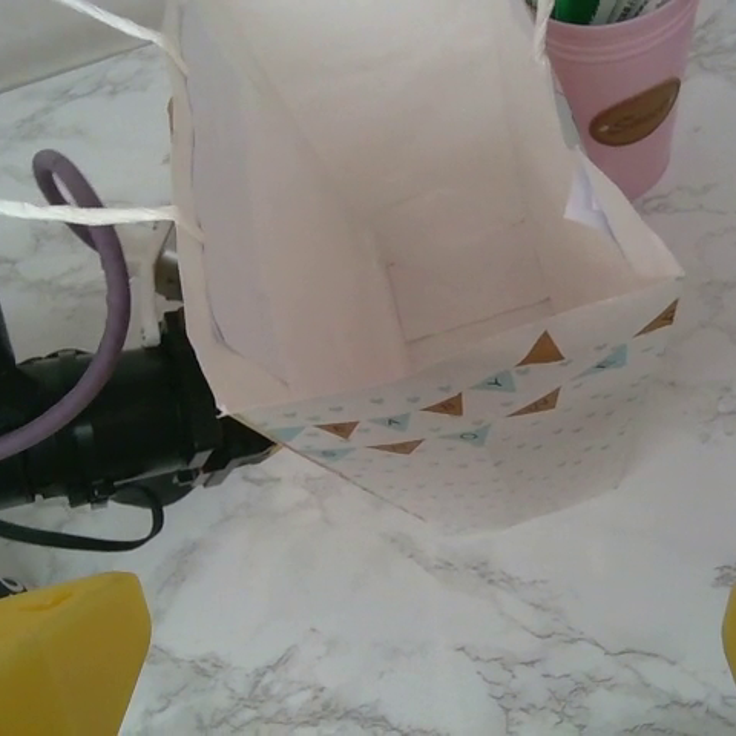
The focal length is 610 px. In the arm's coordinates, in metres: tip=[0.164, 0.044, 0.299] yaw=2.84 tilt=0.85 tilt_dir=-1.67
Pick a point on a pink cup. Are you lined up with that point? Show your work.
Pink cup: at (632, 92)
Going straight down, the gripper lands at: (546, 621)
Error right in the image: about 0.075 m
Error up in the image: about 0.278 m
Image right, in the arm's axes = (cos(yaw), sin(yaw)) = (cos(2.84), sin(2.84)) = (-0.955, 0.297)
Image up, in the arm's axes = (-sin(yaw), cos(yaw)) = (-0.297, -0.955)
Move = error right * image right + error up * image up = 0.075 * (-0.955, 0.297) + 0.278 * (-0.297, -0.955) = (-0.154, -0.243) m
New position = tip + move = (0.164, 0.044) + (-0.154, -0.243) = (0.010, -0.199) m
Distance to move = sqrt((-0.154)^2 + (-0.243)^2) = 0.288 m
Lined up (within 0.02 m)? 0.288 >= 0.02, so no
